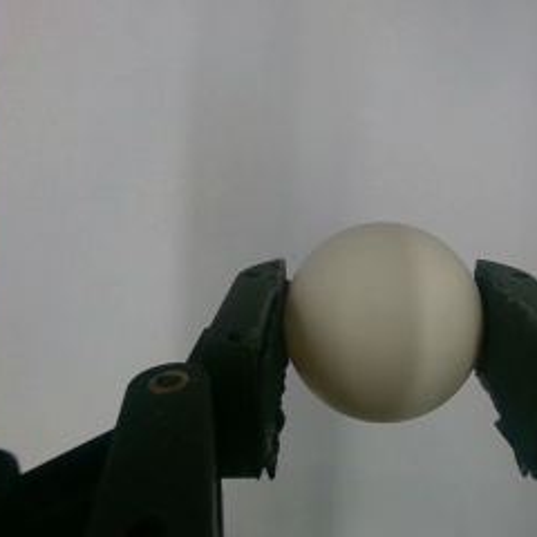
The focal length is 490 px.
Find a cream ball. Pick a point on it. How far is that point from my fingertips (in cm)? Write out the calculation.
Where the fingertips would meet: pixel (379, 300), depth ≈ 11.4 cm
Cream ball: pixel (383, 325), depth ≈ 7.6 cm
Forward = object depth - fingertip depth = 7.6 - 11.4 = -3.8 cm
Right of the fingertips ≈ -0.2 cm
Down from the fingertips ≈ 0.1 cm
Distance = sqrt(forward^2 + right^2 + down^2) = sqrt((-3.8)^2 + (-0.2)^2 + 0.1^2) = 3.8 cm
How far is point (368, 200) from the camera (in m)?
0.290
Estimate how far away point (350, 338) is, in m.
0.077
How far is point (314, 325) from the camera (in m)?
0.080
